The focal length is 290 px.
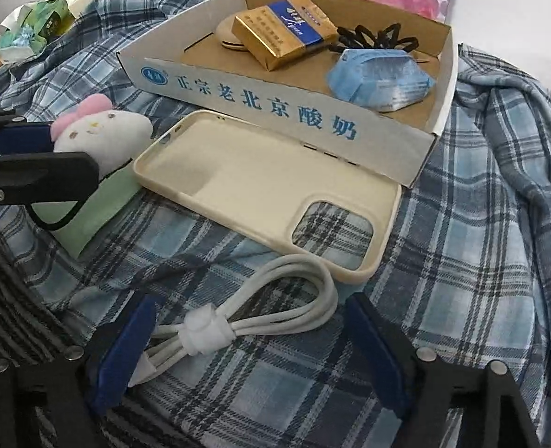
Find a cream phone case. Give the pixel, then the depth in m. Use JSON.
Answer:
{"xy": [272, 187], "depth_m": 0.153}

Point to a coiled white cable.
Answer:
(248, 312)

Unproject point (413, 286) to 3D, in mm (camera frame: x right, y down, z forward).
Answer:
(68, 30, 125)

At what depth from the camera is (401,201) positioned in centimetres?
14.6

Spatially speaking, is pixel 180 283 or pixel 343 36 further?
pixel 343 36

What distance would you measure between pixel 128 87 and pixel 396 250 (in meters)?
0.261

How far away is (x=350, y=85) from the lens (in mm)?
149

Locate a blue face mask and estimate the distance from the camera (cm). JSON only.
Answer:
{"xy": [378, 75], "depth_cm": 14.9}

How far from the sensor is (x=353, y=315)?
103 mm

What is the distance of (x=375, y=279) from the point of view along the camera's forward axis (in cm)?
12.8

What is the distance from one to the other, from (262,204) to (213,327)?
2.72 inches

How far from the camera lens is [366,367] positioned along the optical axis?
108 mm

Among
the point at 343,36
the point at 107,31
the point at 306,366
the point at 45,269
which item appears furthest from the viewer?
the point at 107,31

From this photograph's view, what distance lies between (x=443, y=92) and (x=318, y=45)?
0.123 metres

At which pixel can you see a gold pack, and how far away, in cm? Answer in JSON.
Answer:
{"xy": [285, 29], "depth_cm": 19.2}

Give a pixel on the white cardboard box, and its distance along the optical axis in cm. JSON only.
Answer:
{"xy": [262, 113], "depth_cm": 15.5}

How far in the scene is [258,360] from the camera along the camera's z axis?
112 millimetres

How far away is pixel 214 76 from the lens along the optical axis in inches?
5.80

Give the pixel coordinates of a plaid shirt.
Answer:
[527, 187]

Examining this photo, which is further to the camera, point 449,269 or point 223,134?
point 223,134

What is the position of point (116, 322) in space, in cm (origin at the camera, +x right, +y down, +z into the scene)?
(-5.3, 3.4, 8.2)

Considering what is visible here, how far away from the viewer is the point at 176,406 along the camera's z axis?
0.095 m

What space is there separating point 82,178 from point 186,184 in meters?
0.074
